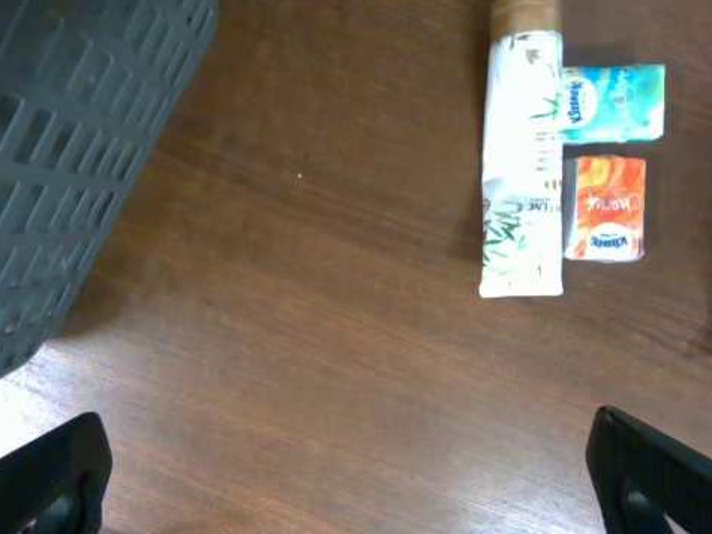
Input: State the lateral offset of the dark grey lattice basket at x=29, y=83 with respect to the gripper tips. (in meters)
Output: The left/right gap between the gripper fingers and the dark grey lattice basket measures 0.133 m left.
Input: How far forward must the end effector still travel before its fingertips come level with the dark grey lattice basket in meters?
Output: In the gripper's forward direction, the gap from the tips to the dark grey lattice basket measures 0.141 m.
